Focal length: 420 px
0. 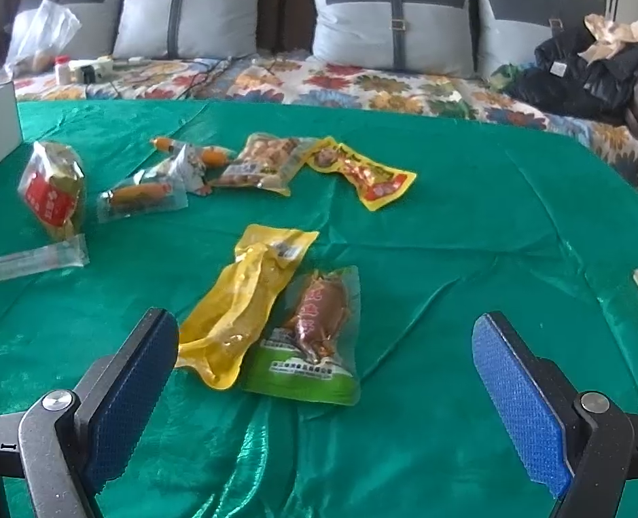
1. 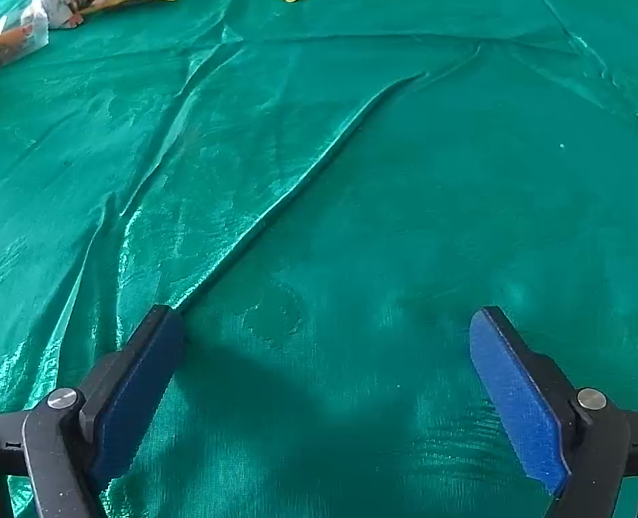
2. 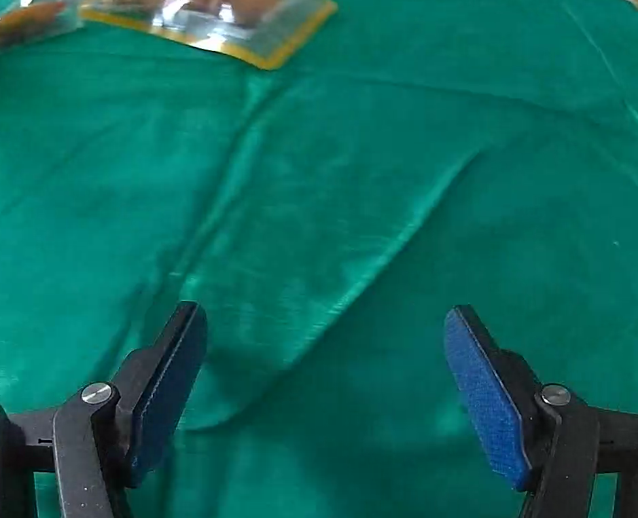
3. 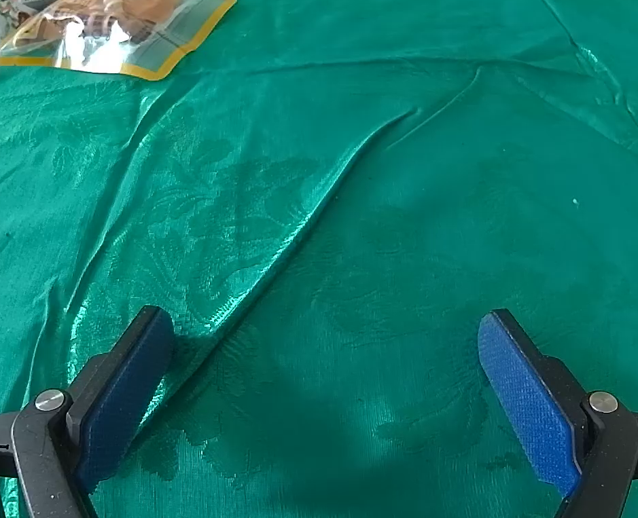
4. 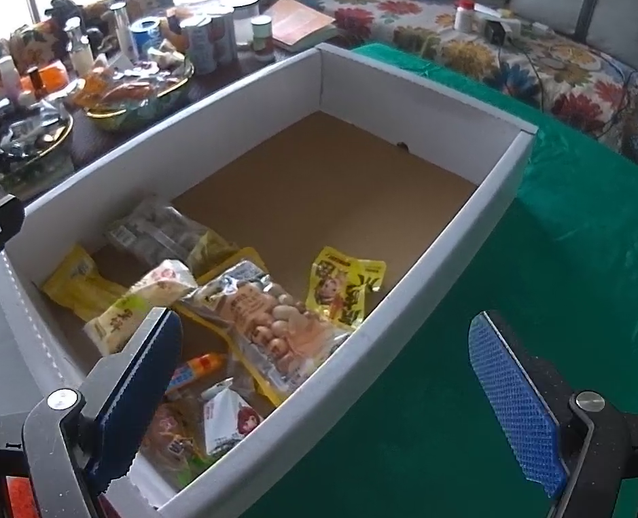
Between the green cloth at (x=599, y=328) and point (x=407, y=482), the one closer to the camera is point (x=407, y=482).
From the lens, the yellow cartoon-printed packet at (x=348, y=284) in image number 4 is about 382 millimeters away.
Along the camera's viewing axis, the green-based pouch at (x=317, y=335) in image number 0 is 254 millimeters out.
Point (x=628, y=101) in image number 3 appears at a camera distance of 170 millimeters.
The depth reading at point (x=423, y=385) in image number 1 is 110 millimeters.
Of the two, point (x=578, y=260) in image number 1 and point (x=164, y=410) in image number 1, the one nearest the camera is point (x=164, y=410) in image number 1.
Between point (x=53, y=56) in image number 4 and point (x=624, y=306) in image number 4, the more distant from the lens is point (x=53, y=56) in image number 4.
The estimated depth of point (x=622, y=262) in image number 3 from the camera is 124 millimeters.
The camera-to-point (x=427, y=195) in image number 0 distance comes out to 433 millimeters.
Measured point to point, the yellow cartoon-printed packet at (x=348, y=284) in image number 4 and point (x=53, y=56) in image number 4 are 1151 millimeters apart.
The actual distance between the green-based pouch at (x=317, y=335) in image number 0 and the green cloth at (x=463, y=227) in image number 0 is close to 205 millimeters.
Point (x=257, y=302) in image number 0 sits 269 millimeters from the camera.
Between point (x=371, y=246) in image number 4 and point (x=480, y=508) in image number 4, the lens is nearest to point (x=480, y=508) in image number 4.
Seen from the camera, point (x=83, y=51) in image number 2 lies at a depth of 198 millimeters.
